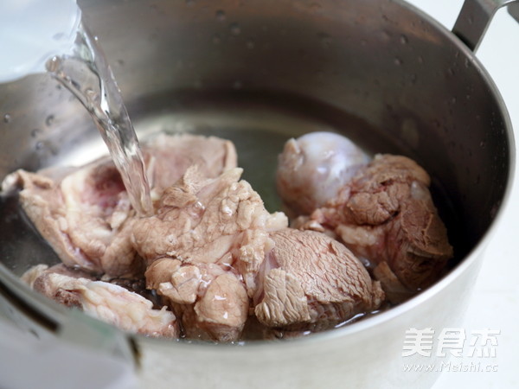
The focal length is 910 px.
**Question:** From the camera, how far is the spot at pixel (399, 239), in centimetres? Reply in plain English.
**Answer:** Estimated at 39.0 centimetres.

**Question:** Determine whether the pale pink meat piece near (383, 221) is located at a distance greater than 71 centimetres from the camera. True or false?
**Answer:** False

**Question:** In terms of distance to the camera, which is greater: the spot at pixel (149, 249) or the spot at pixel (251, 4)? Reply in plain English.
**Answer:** The spot at pixel (251, 4) is farther.

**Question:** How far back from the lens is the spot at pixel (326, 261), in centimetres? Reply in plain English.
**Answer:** Around 37.5 centimetres.

